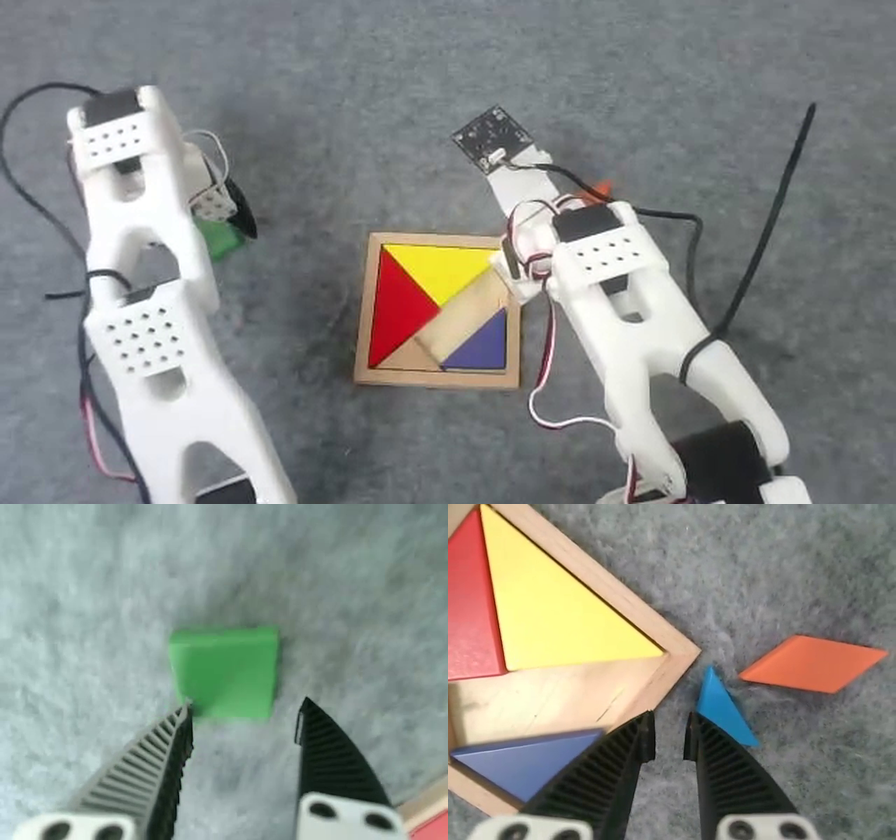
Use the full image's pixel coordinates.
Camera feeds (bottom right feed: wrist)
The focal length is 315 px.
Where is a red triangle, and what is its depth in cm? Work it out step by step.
Location: (473, 610)
Edge pixels: (461, 523), (477, 677)
Span in the image = √((477 − 461)² + (677 − 523)²) = 155 px
Actual span ≈ 6.3 cm
Distance from the camera = focal length × actual span / span in the image = 315 × 6.3 / 155 = 12.8 cm
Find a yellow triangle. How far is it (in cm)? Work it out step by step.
Location: (553, 603)
Edge pixels: (505, 659), (574, 577)
Span in the image = √((574 − 505)² + (659 − 577)²) = 107 px
Actual span ≈ 4.6 cm
Distance from the camera = focal length × actual span / span in the image = 315 × 4.6 / 107 = 13.5 cm
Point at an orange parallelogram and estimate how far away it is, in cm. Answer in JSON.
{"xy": [811, 663], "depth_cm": 15.1}
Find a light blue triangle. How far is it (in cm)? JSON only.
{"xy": [725, 710], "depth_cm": 15.0}
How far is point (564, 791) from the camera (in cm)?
8.6
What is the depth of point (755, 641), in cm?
15.6
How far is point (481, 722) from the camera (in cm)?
14.6
